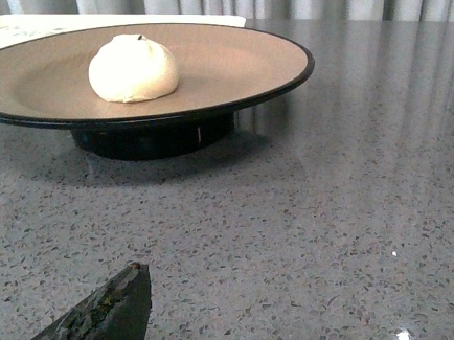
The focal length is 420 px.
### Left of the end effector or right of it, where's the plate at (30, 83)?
left

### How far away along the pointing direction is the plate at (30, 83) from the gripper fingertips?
0.205 meters

